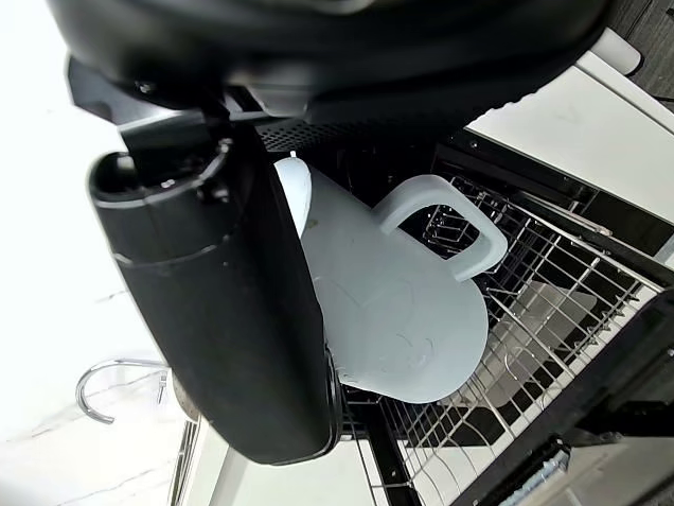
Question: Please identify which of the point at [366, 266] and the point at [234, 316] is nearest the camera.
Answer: the point at [234, 316]

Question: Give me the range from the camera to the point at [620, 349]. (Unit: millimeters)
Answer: 186 mm

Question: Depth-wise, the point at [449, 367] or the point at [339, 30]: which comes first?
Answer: the point at [339, 30]

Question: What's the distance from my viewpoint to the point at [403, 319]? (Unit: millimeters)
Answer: 133 mm

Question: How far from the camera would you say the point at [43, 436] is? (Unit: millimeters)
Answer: 767 mm

